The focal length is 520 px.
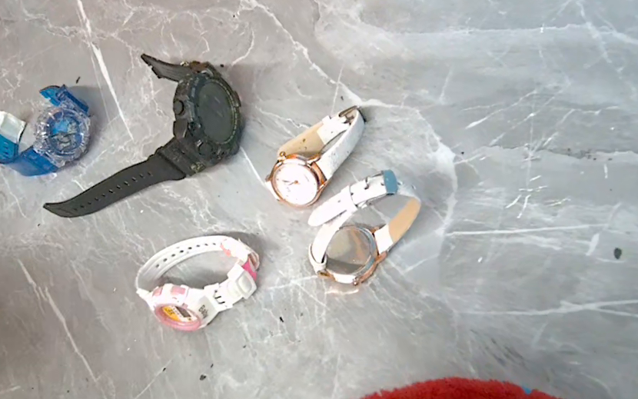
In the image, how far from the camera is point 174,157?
1.021ft

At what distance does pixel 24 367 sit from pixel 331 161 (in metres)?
0.228

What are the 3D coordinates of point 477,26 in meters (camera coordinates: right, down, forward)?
(0.096, -0.098, 0.323)

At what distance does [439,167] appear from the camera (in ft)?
0.939

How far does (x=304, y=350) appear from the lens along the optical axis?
263mm

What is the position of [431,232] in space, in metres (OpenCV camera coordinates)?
(0.058, 0.016, 0.270)

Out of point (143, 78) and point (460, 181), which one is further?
point (143, 78)

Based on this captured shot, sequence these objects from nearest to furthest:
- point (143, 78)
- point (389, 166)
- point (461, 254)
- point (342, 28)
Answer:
point (461, 254) < point (389, 166) < point (342, 28) < point (143, 78)

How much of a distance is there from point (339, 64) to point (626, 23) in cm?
16.4

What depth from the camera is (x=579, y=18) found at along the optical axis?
0.301m

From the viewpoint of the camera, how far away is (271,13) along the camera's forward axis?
1.294 ft

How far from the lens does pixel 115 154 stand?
38.1 cm

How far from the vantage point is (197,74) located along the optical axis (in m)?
0.311

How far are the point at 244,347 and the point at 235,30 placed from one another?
0.234 metres

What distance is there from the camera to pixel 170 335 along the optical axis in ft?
0.963

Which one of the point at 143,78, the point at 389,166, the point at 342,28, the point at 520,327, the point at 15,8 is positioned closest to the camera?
the point at 520,327

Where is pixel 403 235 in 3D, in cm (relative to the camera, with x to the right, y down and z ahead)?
(4.4, 1.8, 27.4)

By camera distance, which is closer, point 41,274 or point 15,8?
point 41,274

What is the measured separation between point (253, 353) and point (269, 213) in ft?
0.259

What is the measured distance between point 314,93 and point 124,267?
162mm

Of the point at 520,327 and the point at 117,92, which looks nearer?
the point at 520,327

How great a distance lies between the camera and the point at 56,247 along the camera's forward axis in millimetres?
357

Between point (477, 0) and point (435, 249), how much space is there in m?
0.161
